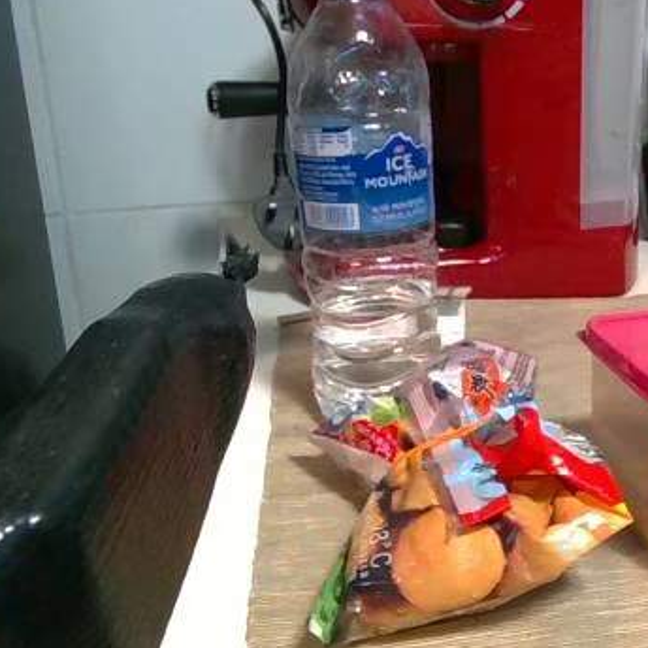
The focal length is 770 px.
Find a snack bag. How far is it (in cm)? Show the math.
Location: (413, 567)
Endpoints: (325, 583), (601, 463)
Apparent size = √((601 - 325)² + (583 - 463)²) = 301 px
True size ≈ 9.4 cm
Depth = focal length × true size / apparent size = 770 × 9.4 / 301 = 24.0 cm
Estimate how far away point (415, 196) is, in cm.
32.8
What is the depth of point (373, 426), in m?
0.29
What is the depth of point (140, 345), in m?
0.07
